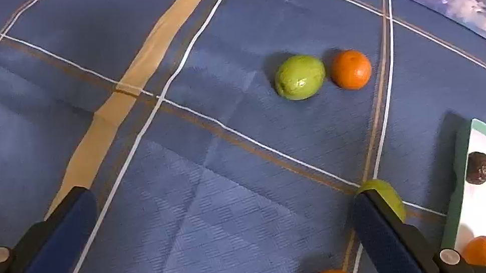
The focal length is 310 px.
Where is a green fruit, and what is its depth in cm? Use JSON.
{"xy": [301, 75], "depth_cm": 25.5}
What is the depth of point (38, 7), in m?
0.330
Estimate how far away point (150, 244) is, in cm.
20.5
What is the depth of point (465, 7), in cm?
33.2
